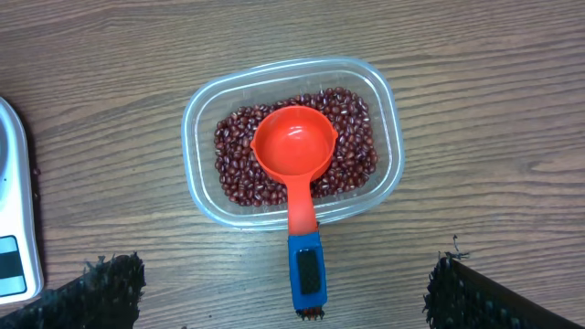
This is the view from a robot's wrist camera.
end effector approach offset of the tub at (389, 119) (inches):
5.4
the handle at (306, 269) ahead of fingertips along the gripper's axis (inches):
2.9
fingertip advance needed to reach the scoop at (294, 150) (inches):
6.4
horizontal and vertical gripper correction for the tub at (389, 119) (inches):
right 2.8; up 0.4
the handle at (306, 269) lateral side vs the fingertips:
right
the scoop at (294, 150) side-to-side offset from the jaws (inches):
right 0.1
